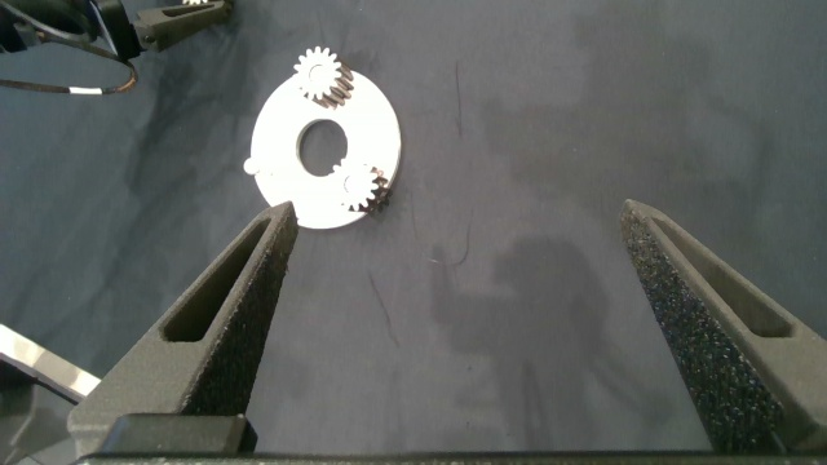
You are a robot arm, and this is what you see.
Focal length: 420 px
Prompt: Tell me the width of the gear at (323, 72) in the real world.
[1] 1.8 inches
[2] 1.0 inches
Response: [1] 1.8 inches

Prompt: Tell me how far into the scene the gear at (323, 72) sits, measured from the camera.
[1] 12.9 inches
[2] 23.3 inches
[3] 7.1 inches
Response: [1] 12.9 inches

